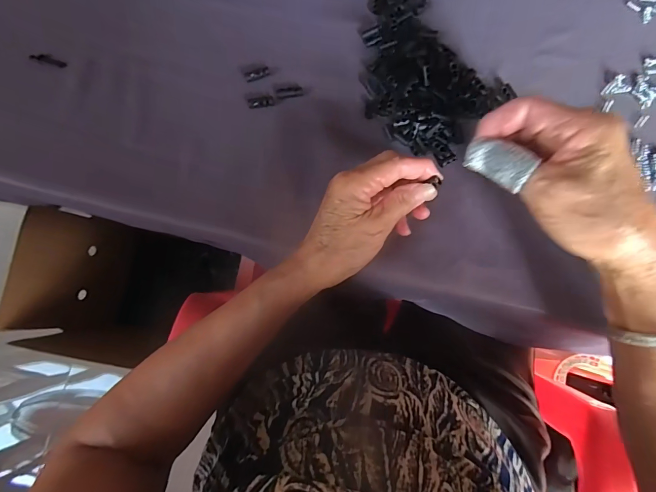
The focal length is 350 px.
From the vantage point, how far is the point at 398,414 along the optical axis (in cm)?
28.7

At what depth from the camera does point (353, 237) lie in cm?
26.2

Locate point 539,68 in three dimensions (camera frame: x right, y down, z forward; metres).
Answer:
(0.203, -0.171, 0.338)

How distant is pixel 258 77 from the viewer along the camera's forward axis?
35.0 cm

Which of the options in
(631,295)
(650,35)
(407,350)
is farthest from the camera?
(407,350)

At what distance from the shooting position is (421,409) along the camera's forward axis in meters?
0.294

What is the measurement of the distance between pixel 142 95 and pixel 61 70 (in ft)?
0.355

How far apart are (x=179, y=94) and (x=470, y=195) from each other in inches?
11.76

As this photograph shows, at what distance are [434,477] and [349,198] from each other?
208mm

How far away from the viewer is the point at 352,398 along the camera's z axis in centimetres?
30.0

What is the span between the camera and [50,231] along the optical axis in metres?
0.647

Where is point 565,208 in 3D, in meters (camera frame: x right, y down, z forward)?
(0.142, -0.022, 0.211)

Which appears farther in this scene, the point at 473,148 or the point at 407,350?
the point at 407,350

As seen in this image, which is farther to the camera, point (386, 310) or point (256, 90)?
point (386, 310)

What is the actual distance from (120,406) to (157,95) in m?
0.287

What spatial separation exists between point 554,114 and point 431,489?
259 millimetres

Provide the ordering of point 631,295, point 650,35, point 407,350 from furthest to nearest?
point 407,350, point 650,35, point 631,295

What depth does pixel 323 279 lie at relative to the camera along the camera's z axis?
27.1cm

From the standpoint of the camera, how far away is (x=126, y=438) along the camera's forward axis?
25.9 centimetres

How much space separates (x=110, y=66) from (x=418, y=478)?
46.2 centimetres

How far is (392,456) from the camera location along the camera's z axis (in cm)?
26.0

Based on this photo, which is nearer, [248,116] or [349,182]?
[349,182]

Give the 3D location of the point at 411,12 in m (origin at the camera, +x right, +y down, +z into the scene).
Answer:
(0.083, -0.232, 0.350)
